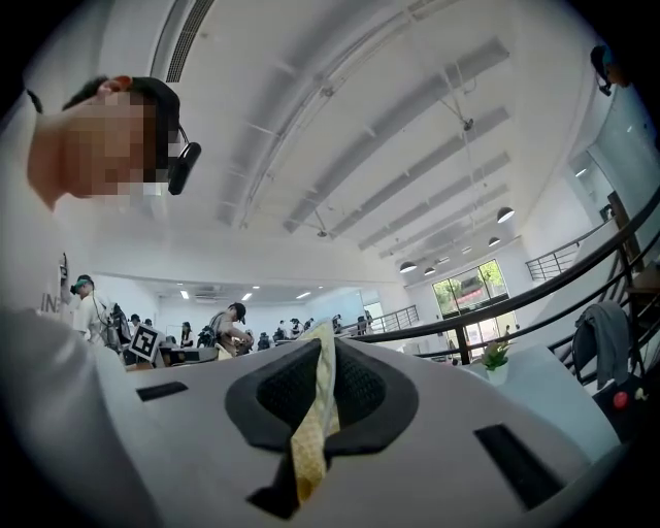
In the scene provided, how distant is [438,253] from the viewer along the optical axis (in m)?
5.86

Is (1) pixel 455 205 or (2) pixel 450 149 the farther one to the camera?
(1) pixel 455 205

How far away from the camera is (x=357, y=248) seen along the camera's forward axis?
5696 millimetres

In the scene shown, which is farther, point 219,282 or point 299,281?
point 299,281

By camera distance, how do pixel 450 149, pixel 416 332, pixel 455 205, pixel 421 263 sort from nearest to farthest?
pixel 416 332
pixel 450 149
pixel 455 205
pixel 421 263

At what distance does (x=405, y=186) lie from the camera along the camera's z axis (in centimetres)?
313.4

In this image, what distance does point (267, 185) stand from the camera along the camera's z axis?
2304 mm

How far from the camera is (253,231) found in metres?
3.39

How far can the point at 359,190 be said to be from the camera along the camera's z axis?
3325mm

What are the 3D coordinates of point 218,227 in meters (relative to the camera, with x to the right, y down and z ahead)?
(-2.306, -0.692, 2.859)

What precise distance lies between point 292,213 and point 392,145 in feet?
8.31

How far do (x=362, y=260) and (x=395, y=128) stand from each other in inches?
168.03

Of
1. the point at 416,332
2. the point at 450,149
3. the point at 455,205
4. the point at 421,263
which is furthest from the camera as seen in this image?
the point at 421,263

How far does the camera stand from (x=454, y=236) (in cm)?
504.5

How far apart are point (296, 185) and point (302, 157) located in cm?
59.9

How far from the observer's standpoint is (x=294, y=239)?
4.07m

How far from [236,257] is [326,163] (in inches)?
98.33

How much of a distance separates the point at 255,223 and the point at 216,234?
902mm

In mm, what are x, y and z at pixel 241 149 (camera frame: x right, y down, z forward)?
(-1204, -1565, 1753)

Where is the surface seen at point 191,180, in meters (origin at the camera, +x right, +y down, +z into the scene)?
(-2.173, -1.265, 1.850)

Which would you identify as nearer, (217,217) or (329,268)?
(217,217)

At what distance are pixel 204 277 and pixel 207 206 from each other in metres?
1.34

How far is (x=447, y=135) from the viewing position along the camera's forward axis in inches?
82.87
